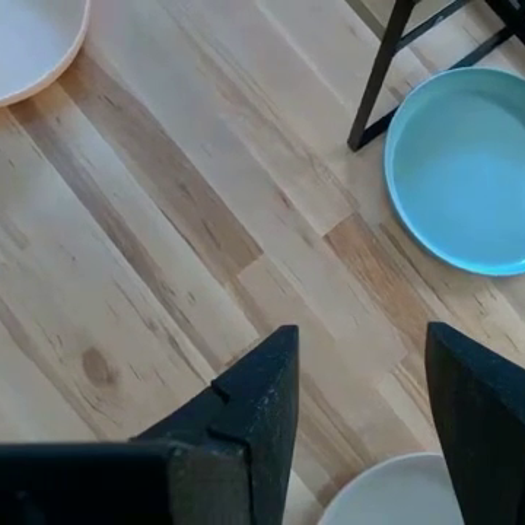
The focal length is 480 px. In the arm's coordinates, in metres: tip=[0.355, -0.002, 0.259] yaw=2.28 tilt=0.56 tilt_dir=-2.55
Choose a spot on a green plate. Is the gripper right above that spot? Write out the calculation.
Green plate: at (487, 169)
Where the gripper would land: (309, 354)
Offset right in the picture ≈ 0.156 m
Offset up in the picture ≈ 0.162 m
Picture right, in the arm's axes = (cos(yaw), sin(yaw)) = (cos(2.28), sin(2.28)) = (-0.651, 0.759)
Picture up, in the arm's axes = (-sin(yaw), cos(yaw)) = (-0.759, -0.651)
Move = offset right × picture right + offset up × picture up = 0.156 × (-0.651, 0.759) + 0.162 × (-0.759, -0.651) = (-0.225, 0.013) m
New position = tip + move = (0.355, -0.002) + (-0.225, 0.013) = (0.130, 0.011) m
Distance to move = √((-0.225)² + 0.013²) = 0.225 m
Lined up (within 0.02 m)? 0.225 ≥ 0.02, so no
